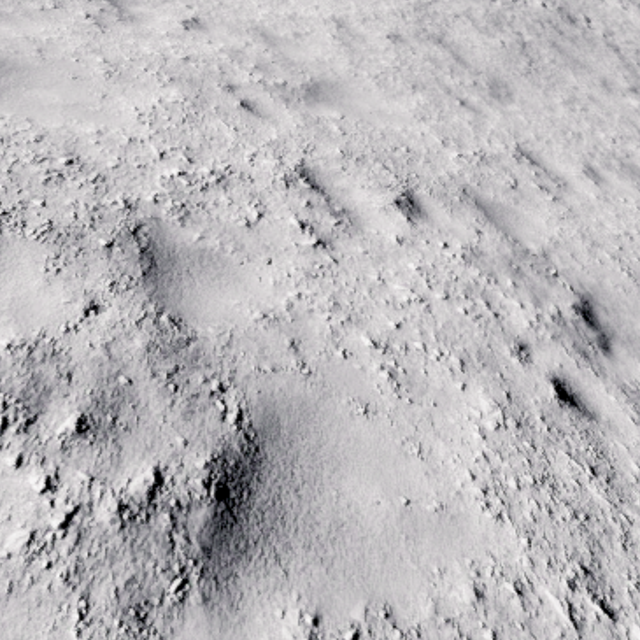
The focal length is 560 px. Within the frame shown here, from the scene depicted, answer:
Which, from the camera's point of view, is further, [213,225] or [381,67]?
[381,67]

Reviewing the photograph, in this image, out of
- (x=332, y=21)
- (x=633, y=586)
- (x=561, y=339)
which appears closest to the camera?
(x=633, y=586)

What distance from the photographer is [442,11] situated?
12.6 meters

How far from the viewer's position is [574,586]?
3065 millimetres

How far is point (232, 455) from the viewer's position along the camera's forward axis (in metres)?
2.70

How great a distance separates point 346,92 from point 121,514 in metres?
6.69

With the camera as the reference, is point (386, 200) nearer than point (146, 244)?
No

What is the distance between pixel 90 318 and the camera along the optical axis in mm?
2936

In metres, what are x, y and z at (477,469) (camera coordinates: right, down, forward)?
(0.90, 0.87, 3.41)

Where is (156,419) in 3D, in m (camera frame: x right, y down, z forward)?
(-0.80, 0.49, 2.65)

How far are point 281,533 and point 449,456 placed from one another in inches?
50.4

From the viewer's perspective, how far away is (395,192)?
5.83 metres

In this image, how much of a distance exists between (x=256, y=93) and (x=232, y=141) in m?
1.41

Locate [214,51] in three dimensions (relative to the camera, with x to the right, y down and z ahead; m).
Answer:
(-1.34, -3.34, 6.90)

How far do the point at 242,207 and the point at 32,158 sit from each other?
5.26ft

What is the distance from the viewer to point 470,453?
3478 mm

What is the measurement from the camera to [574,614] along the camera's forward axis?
116 inches

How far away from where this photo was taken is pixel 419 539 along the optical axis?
2.85 meters

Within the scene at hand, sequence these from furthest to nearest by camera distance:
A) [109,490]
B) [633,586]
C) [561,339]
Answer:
[561,339] → [633,586] → [109,490]

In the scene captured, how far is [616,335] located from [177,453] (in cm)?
438

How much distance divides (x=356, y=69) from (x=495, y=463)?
669 cm

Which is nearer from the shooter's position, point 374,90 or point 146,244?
point 146,244

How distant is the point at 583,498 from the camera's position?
3.58 m
